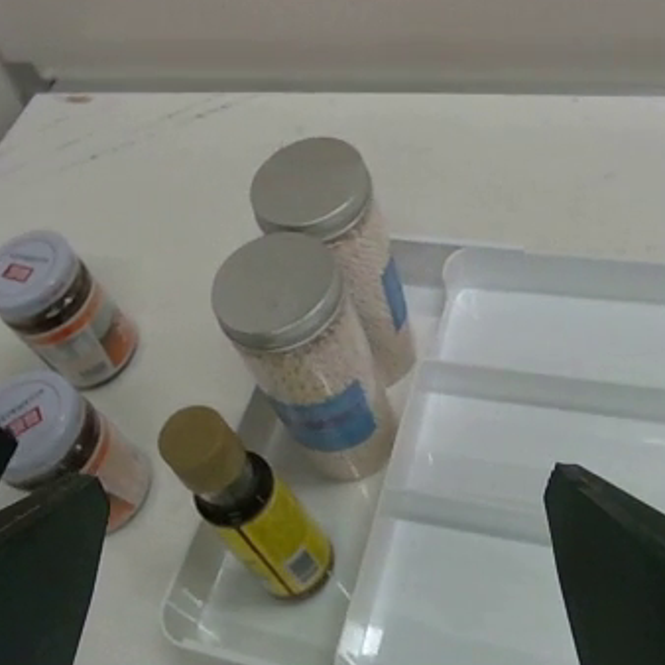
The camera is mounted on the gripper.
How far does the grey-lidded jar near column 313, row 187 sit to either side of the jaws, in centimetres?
It's 1.0 cm to the left.
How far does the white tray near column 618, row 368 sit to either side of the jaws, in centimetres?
It's 16.1 cm to the right.
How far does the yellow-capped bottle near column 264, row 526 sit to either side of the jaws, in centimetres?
It's 3.2 cm to the left.
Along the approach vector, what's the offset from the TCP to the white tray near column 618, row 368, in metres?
About 0.211 m.
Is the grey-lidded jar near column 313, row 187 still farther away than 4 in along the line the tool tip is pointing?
yep
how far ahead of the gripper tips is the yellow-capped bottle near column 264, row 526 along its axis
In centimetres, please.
The yellow-capped bottle near column 264, row 526 is 9.3 cm ahead.
